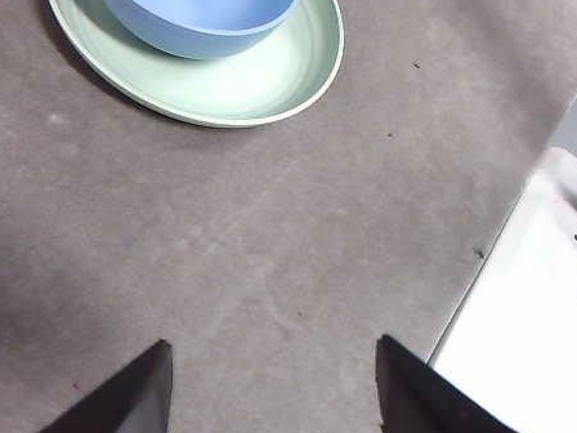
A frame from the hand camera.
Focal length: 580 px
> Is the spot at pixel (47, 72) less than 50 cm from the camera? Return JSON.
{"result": true}
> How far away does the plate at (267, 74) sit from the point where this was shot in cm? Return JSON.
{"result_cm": 41}
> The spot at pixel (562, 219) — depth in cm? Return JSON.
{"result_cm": 47}
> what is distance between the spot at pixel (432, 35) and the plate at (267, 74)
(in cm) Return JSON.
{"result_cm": 18}
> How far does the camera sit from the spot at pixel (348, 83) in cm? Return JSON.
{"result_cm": 44}
